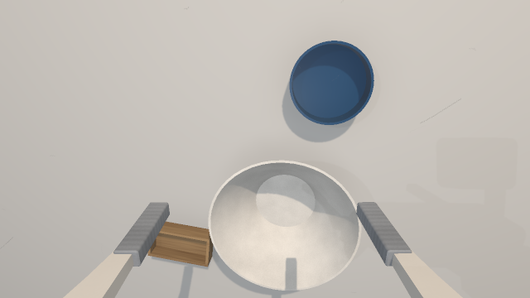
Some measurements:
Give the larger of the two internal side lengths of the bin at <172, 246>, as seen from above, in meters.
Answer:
roughly 0.068 m
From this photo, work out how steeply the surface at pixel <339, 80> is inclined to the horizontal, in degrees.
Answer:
roughly 0°
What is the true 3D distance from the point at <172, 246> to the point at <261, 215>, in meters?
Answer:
roughly 0.122 m
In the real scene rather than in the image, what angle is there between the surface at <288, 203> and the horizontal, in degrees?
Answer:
roughly 0°
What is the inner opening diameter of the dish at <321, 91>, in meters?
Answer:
roughly 0.067 m
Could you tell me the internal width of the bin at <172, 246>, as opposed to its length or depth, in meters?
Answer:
roughly 0.033 m
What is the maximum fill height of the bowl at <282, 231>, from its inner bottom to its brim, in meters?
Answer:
roughly 0.054 m
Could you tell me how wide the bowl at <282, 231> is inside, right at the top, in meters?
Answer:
roughly 0.136 m
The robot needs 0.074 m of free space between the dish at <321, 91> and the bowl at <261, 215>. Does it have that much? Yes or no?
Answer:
no
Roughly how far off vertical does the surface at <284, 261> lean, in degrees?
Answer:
roughly 34°
